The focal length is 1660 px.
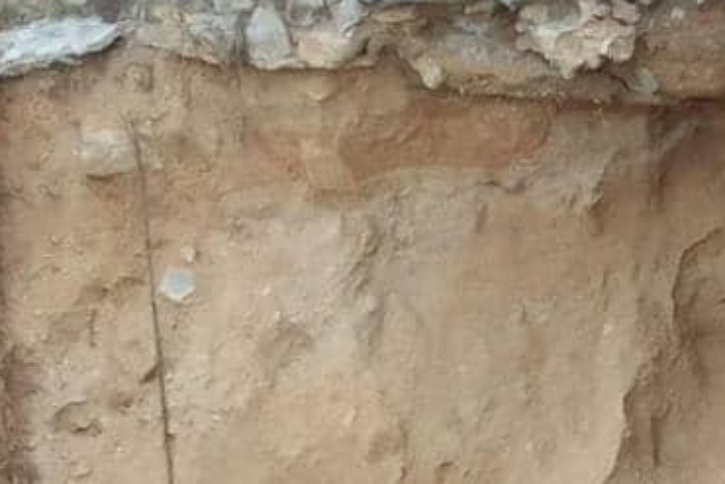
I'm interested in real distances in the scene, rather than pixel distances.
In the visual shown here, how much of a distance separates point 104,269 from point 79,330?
1.08ft

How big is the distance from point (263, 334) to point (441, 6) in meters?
1.86

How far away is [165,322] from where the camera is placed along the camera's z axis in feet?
27.2

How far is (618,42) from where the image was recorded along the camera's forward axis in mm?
7066

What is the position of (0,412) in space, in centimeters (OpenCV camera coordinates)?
(-174, 83, 839)

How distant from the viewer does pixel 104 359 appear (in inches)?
329

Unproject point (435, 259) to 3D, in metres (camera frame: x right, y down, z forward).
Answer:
(0.35, 0.08, 8.00)

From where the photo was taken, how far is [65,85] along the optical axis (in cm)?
831

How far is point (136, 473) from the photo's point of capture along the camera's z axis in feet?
27.2

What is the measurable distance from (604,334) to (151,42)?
259 cm

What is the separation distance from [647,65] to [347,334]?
196cm

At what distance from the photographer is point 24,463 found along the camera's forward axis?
8.40 m

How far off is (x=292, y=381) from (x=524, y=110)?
1720 millimetres

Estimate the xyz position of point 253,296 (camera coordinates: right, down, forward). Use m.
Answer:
(-0.52, 0.26, 8.18)

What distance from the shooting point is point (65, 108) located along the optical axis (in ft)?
27.3

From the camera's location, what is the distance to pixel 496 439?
8.00 meters

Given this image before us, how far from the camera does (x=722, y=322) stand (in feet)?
26.4

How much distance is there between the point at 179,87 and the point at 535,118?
173 cm
